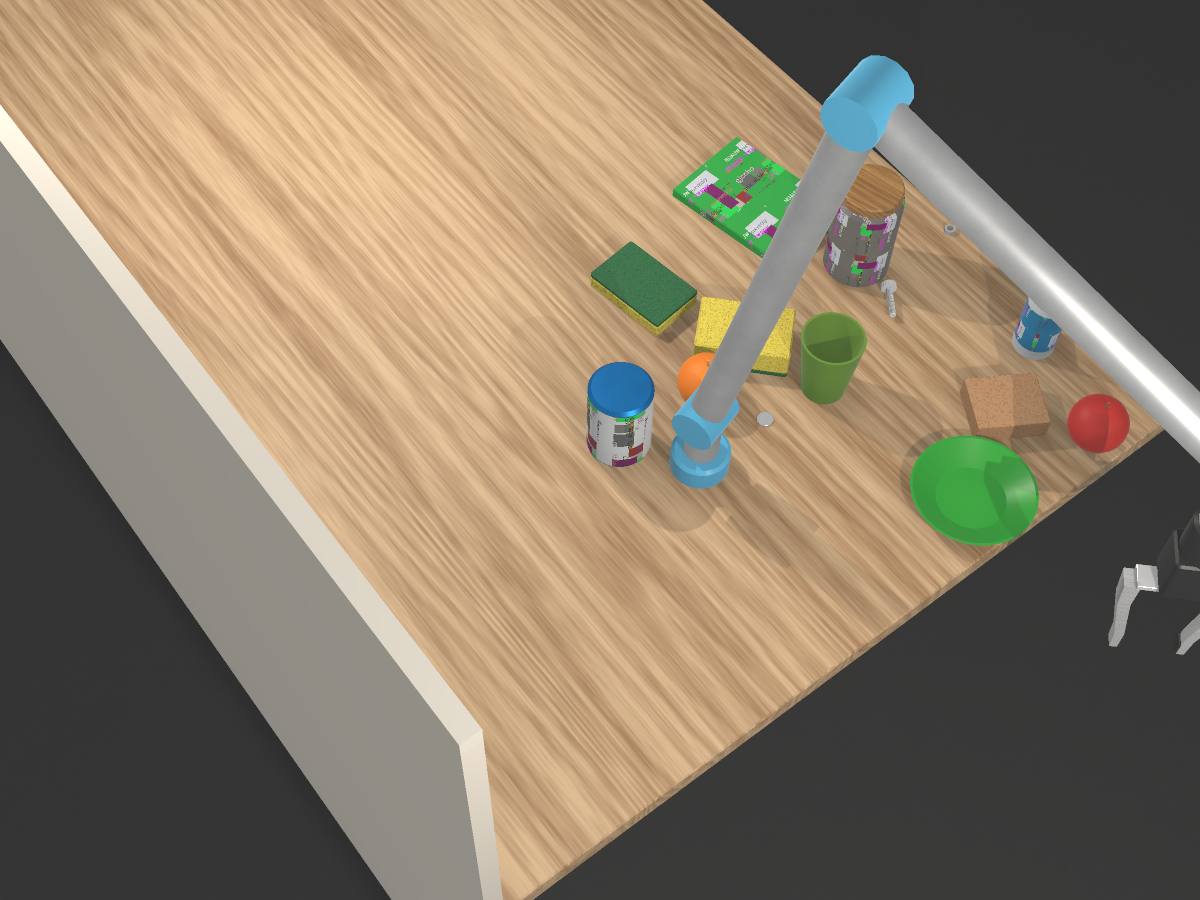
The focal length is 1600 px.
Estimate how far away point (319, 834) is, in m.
2.212
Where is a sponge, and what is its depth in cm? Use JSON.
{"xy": [643, 288], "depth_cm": 192.7}
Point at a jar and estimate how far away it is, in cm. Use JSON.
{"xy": [865, 228], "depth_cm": 186.4}
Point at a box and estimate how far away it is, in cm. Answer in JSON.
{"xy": [1005, 406], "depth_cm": 183.7}
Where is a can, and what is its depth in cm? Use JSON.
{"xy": [620, 413], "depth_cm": 172.7}
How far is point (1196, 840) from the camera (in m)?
2.226
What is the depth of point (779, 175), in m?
2.044
